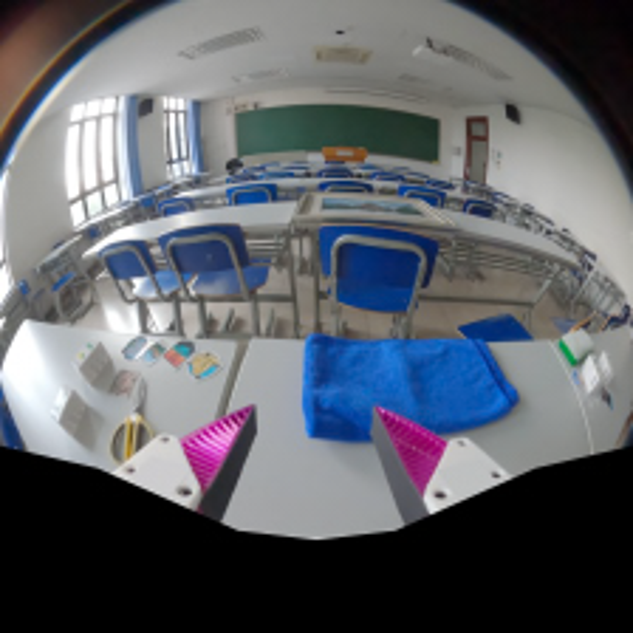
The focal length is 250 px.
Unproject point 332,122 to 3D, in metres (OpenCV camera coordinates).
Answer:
(0.380, -4.820, 4.770)

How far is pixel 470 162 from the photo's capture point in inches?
182.95

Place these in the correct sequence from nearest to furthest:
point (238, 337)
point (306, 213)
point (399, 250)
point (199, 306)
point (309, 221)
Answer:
point (399, 250)
point (309, 221)
point (306, 213)
point (199, 306)
point (238, 337)

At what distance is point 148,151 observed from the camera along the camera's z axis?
10.092 feet

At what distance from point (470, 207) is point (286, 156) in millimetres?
5339

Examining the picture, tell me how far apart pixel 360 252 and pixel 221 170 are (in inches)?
256.38

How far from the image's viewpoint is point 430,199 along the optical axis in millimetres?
1548

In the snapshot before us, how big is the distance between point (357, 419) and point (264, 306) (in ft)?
5.230

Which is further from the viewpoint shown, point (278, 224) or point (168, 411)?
point (278, 224)

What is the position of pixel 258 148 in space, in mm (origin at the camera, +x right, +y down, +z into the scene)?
(-1488, -4269, 5127)

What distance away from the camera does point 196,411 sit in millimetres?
268

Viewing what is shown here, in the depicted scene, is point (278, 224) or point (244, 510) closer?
point (244, 510)

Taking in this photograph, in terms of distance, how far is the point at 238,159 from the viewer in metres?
4.968

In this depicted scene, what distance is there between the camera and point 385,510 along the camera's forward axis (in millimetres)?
176

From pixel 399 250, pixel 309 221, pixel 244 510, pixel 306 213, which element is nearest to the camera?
pixel 244 510

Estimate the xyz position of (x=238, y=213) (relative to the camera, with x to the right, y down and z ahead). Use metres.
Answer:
(-0.352, -0.461, 1.012)

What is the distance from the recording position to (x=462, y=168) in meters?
5.019

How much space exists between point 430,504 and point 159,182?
5845 mm

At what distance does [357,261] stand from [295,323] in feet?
2.555

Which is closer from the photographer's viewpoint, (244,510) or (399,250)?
(244,510)

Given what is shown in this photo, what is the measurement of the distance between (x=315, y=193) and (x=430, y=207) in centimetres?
59.0

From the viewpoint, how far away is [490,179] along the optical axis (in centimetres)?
401.5

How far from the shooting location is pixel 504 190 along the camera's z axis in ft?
11.868
